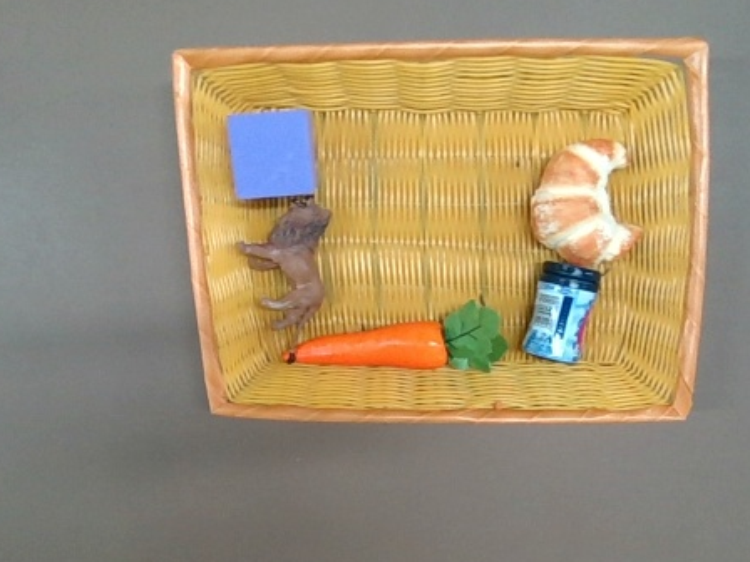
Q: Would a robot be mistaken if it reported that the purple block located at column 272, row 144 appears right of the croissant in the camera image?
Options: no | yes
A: yes
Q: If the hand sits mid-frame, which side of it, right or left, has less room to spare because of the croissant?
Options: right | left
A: right
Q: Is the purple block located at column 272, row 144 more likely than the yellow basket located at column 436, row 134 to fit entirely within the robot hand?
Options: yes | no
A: yes
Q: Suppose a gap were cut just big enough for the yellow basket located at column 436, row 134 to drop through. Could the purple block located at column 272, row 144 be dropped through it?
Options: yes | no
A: yes
